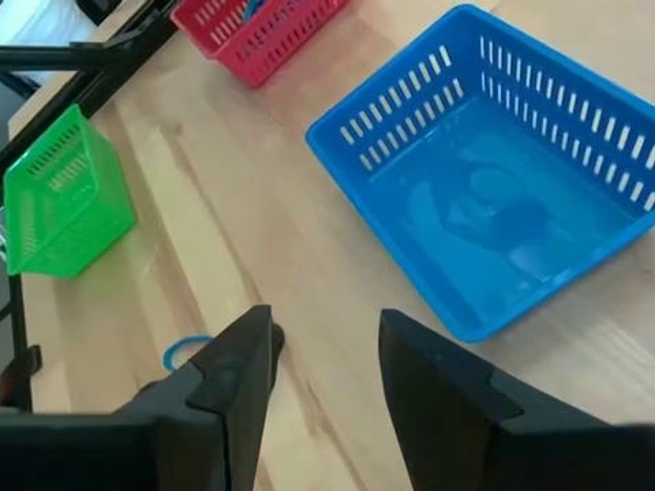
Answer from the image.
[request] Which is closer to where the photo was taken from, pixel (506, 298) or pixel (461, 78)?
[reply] pixel (506, 298)
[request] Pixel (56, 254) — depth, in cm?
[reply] ~36.4cm
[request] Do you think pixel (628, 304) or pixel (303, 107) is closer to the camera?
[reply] pixel (628, 304)
